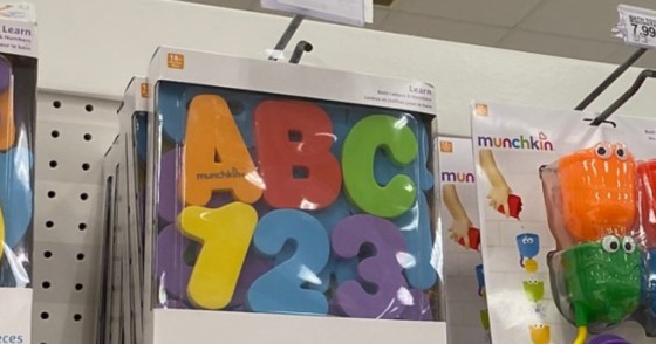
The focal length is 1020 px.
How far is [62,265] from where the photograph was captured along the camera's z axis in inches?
37.8

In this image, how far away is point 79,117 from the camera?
101 centimetres

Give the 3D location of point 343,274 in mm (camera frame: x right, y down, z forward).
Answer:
(12, 79, 792)

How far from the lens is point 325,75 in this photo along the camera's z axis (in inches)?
33.9

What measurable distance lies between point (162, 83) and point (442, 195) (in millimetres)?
369

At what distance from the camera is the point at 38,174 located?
97 centimetres

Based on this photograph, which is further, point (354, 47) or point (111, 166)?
point (354, 47)

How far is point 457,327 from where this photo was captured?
3.35ft

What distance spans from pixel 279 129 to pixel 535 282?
11.5 inches

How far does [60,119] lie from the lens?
100cm

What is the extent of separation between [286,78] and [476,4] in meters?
2.79

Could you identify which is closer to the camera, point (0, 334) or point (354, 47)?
point (0, 334)

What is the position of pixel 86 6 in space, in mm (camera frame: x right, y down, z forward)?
(-244, -168, 1024)

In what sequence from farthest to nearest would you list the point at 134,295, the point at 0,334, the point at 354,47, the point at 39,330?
the point at 354,47 → the point at 39,330 → the point at 134,295 → the point at 0,334

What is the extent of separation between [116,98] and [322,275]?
13.7 inches

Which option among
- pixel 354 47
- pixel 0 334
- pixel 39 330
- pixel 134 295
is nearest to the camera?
pixel 0 334

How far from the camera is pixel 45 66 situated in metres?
1.00

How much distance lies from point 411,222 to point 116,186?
0.28 metres

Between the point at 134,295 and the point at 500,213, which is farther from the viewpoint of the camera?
the point at 500,213

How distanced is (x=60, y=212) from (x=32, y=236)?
0.91ft

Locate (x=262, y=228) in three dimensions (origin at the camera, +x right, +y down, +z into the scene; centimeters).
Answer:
(-5, 4, 77)

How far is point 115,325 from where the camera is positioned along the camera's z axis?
0.87 meters

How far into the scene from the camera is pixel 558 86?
4.04ft
